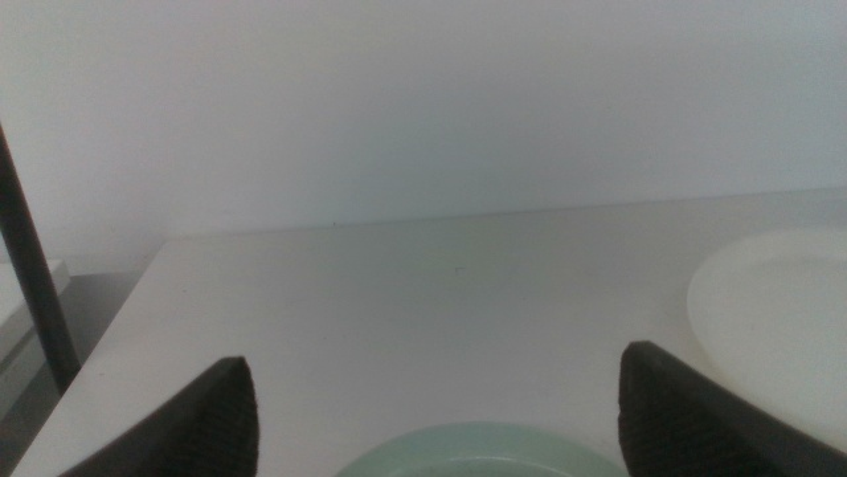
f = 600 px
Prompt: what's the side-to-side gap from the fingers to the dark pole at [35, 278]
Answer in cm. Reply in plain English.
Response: The left-right offset of the dark pole at [35, 278] with respect to the end effector is 25.4 centimetres to the left.

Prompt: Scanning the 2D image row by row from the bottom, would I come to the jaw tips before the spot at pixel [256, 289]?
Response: Yes.

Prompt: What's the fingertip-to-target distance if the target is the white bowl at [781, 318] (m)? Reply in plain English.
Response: Straight-line range from the fingertips to the white bowl at [781, 318]: 0.434 metres.

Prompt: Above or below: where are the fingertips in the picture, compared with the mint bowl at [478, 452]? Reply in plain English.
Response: In the picture, the fingertips are above the mint bowl at [478, 452].

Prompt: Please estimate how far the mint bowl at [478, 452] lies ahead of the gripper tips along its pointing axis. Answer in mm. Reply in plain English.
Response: Only counting the approach direction, the mint bowl at [478, 452] is forward of the fingertip plane by 181 millimetres.

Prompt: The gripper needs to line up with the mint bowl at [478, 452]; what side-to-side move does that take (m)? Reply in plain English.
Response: The horizontal offset in the image from the tool tip to the mint bowl at [478, 452] is 0.028 metres to the right.

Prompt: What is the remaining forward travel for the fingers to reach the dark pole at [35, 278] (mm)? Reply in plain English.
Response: Moving straight along its axis, the tool tip reaches the level of the dark pole at [35, 278] after 253 millimetres.

